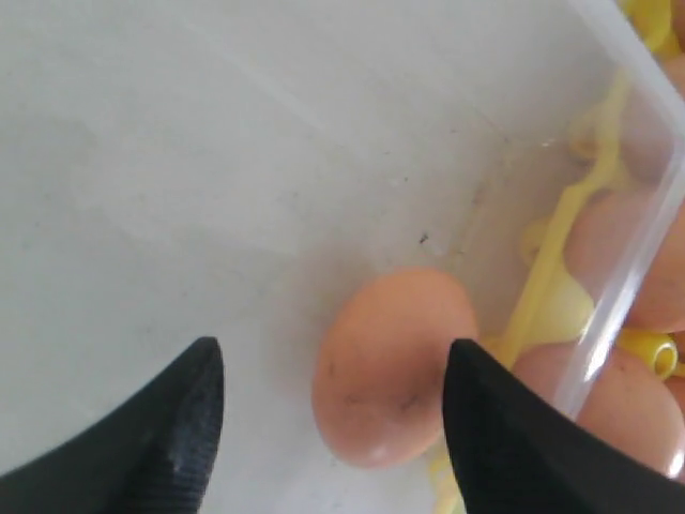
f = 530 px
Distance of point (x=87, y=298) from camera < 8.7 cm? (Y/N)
N
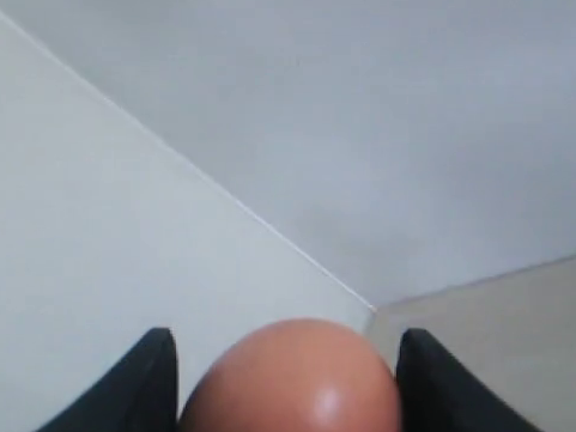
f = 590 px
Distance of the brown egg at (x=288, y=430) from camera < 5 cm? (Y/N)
N
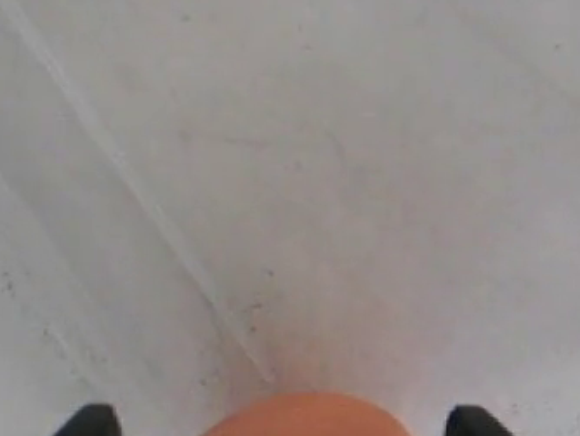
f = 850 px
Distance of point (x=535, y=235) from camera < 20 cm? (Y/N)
Y
